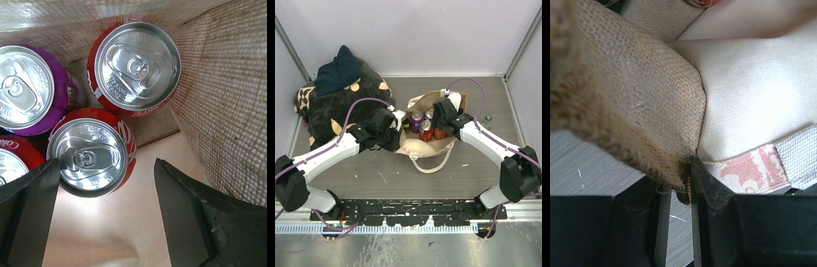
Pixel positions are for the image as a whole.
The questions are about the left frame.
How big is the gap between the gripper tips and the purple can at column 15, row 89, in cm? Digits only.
7.7
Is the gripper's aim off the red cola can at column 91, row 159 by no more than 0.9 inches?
yes
